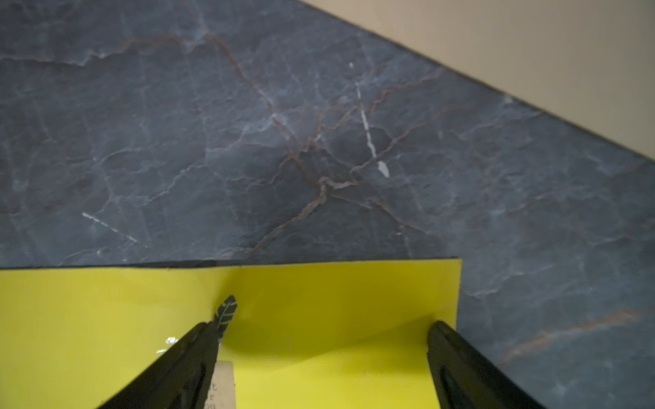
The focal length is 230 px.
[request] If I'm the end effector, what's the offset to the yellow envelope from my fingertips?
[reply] 0.1 cm right, 0.6 cm down, 0.0 cm back
